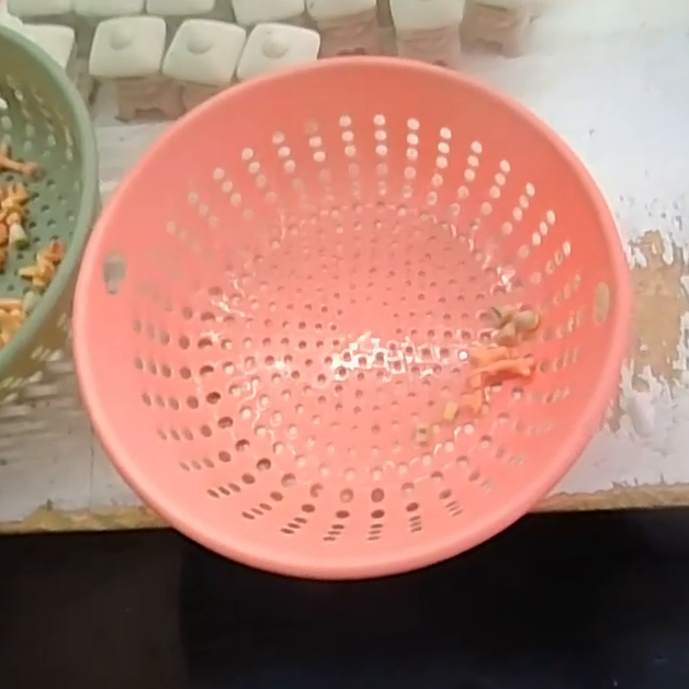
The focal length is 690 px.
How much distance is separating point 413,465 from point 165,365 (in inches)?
5.12

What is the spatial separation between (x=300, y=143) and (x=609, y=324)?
19.1cm

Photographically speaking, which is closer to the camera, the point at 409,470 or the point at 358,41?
the point at 409,470

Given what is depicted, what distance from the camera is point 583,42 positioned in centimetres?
39.9

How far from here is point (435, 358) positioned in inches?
14.00

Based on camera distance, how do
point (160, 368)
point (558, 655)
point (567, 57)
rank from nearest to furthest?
point (160, 368), point (567, 57), point (558, 655)

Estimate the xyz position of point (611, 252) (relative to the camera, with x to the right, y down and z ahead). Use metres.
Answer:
(0.116, -0.040, 0.288)

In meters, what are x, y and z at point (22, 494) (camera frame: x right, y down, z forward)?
(-0.156, 0.072, 0.369)

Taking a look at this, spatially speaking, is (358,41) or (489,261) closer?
(489,261)

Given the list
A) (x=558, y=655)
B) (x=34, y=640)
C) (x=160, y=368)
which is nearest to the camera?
(x=160, y=368)

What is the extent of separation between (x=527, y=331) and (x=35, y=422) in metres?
0.25

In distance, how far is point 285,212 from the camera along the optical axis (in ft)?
1.28

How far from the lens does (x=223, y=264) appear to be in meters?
0.39

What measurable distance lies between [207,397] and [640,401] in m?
0.22

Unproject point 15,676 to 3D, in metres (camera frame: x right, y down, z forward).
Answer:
(-0.483, 0.490, 1.149)

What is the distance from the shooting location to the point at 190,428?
1.128 feet

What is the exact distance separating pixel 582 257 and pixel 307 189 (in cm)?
15.9

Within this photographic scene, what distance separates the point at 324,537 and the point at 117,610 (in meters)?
0.96

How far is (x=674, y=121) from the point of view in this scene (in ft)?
1.24

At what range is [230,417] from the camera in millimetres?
361

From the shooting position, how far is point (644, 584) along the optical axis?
466 mm

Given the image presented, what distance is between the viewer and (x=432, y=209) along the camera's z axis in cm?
38.2

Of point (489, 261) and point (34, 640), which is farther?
point (34, 640)
